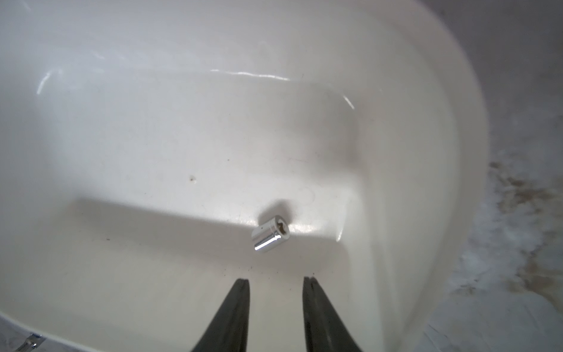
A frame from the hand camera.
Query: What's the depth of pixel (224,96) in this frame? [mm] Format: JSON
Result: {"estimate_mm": 113}
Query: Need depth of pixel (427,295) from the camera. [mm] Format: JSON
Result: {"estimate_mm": 64}
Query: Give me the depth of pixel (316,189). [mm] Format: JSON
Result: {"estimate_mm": 126}
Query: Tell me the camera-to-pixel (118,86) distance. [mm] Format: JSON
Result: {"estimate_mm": 122}
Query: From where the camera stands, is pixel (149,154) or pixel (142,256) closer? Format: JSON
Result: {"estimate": "pixel (149,154)"}
